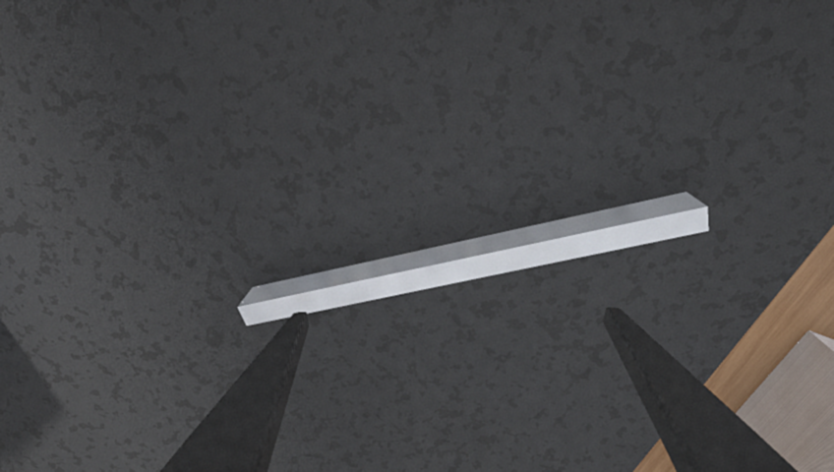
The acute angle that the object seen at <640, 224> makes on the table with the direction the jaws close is 14°.
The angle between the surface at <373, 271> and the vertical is 0°.
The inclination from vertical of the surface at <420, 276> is 90°.
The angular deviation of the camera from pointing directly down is 24°.
